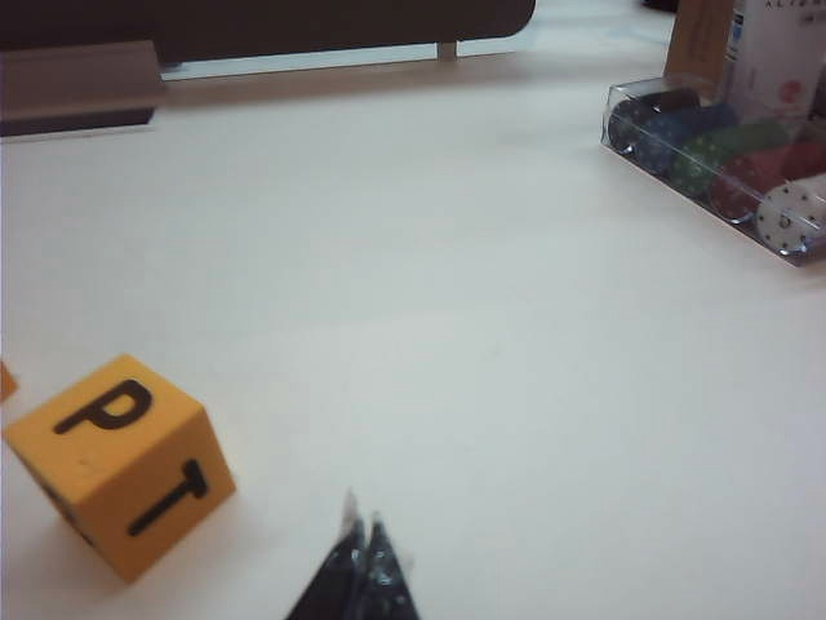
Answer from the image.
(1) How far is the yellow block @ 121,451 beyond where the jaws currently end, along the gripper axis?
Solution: 3.1 in
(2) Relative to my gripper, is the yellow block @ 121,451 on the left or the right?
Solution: left
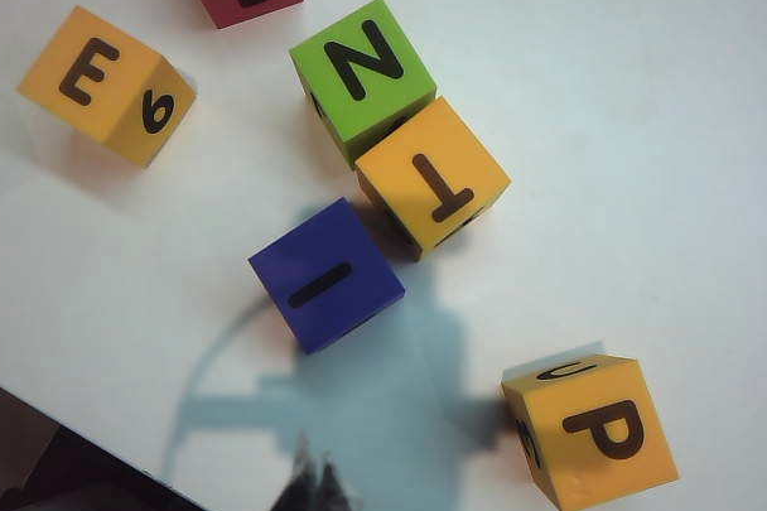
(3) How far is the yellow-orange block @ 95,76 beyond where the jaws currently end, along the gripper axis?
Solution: 8.0 in
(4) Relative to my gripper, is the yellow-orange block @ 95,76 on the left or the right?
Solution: left
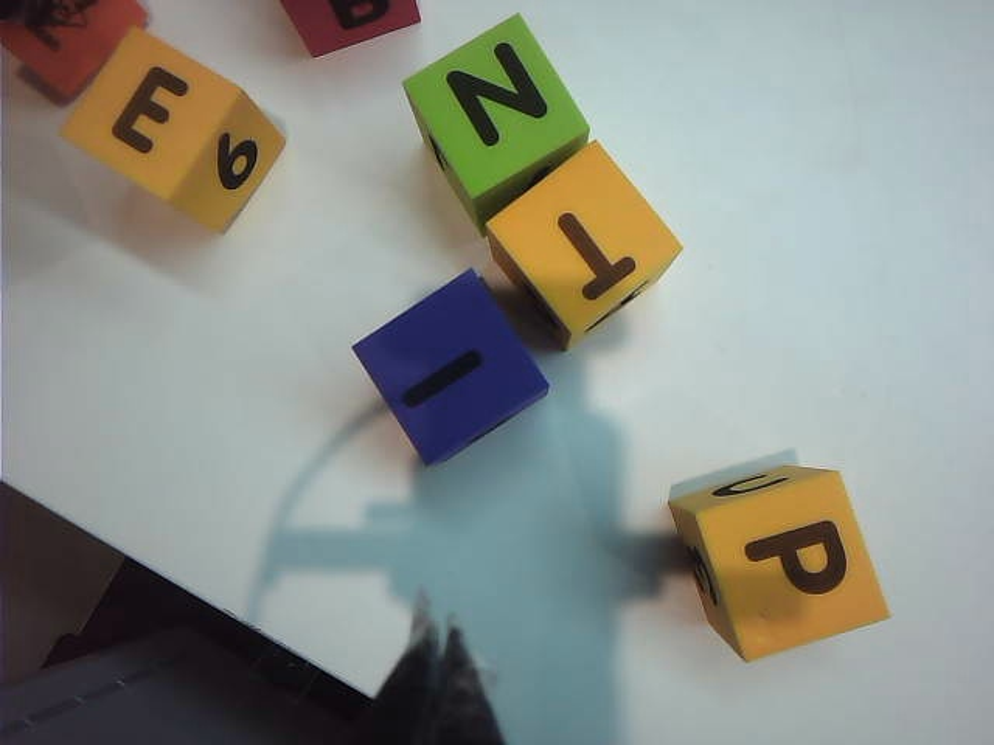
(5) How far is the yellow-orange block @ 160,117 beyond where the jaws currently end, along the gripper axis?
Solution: 8.0 in
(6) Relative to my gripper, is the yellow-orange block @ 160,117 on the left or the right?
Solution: left
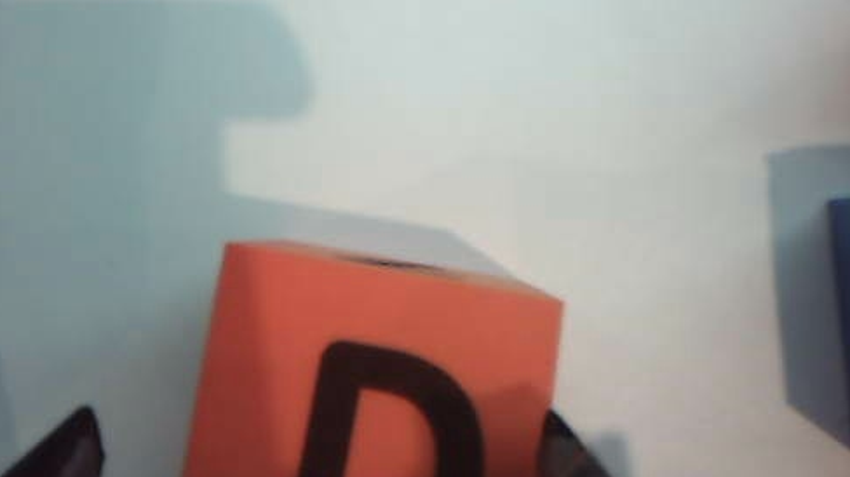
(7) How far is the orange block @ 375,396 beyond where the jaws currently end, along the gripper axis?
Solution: 0.5 in
